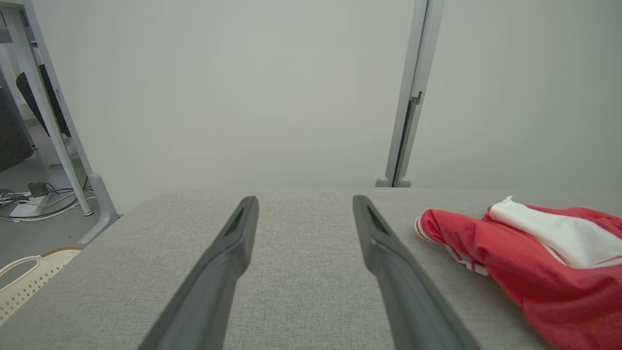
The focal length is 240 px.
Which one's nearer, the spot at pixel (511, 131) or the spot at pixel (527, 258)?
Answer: Looks like the spot at pixel (527, 258).
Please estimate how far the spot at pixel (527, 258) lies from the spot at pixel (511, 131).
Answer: The distance is about 67.0 cm.
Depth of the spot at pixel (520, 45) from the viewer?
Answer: Estimated at 56.8 cm.
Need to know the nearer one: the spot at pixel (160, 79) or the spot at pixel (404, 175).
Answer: The spot at pixel (160, 79) is nearer.
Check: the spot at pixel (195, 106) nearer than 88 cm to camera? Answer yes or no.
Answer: yes
